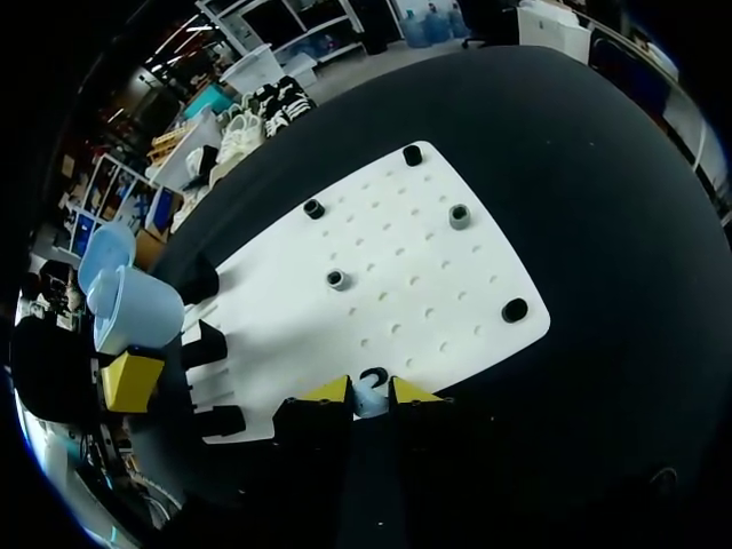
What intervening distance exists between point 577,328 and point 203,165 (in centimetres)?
100.5

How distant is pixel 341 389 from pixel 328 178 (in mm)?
168

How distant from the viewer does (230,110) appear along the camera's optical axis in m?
0.767

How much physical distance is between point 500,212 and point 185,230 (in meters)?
0.389

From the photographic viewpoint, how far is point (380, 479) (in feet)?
0.380

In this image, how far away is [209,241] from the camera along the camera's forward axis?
233 mm

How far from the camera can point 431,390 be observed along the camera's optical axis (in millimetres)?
115

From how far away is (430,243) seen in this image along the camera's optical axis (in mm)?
136

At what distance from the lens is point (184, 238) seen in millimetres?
270

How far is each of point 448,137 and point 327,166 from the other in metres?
0.108

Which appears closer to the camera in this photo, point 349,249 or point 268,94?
point 349,249

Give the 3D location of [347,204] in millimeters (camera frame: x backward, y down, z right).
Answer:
(-163, -59, -17)

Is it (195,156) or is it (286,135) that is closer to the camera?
(286,135)

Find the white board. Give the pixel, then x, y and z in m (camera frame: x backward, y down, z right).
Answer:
[400, 287], at (-0.135, 0.000, 0.017)

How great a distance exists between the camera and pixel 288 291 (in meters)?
0.161

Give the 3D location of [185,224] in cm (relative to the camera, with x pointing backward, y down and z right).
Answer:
(-28.3, -9.7, -28.6)

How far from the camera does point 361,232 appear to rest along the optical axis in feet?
0.501
